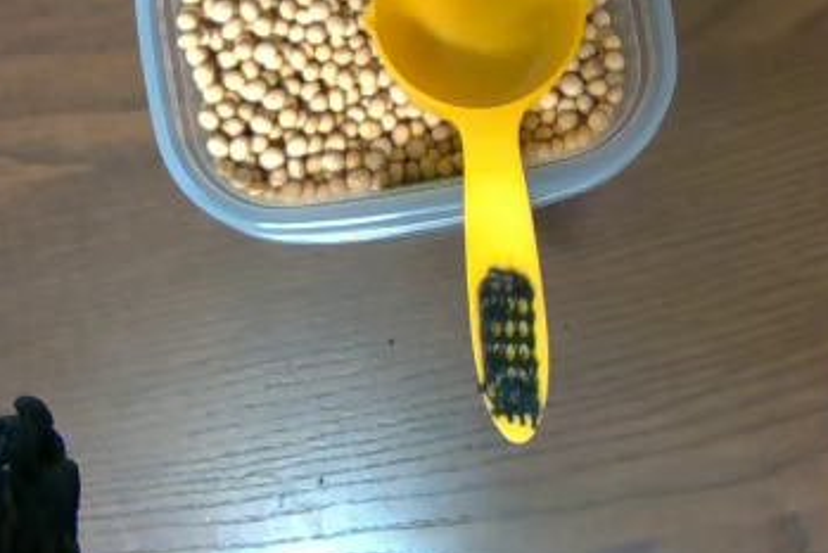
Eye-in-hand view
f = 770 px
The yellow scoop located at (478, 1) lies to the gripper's right.
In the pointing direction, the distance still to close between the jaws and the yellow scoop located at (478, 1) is 0.178 m.
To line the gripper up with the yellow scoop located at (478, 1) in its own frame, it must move 0.019 m up.
